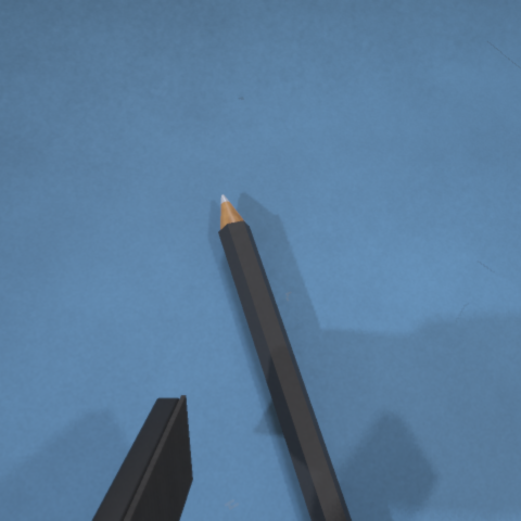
How far past the fingertips, in the pointing direction, is the pencil seen at 281,371? Give it in millimeters. Tell me briefly. Answer: Looks like 24 mm.
in gripper frame, up/down to the pencil seen at 281,371? Give it in millimeters. Answer in a sentence. Answer: Shift 1 mm up to line up.
Figure out whether the pencil seen at 281,371 lies left or right of the hand. Answer in a sentence. Answer: Pretty sure it's left.
How far ahead of the fingertips, along the approach axis, is pixel 517,11? Give it in millimeters. Answer in a sentence. Answer: That'd be 154 mm.
lateral offset of pixel 517,11 from the gripper fingers? Give it in millimeters. Tell me briefly. Answer: 71 mm right or so.
Along the approach direction, how far is pixel 360,354 past the fingertips? Give it in millimeters. Tell me briefly. Answer: Roughly 38 mm.
In the image, to point at pixel 517,11, up or down for the end effector? Answer in a sentence. Answer: Head up to aim at pixel 517,11.
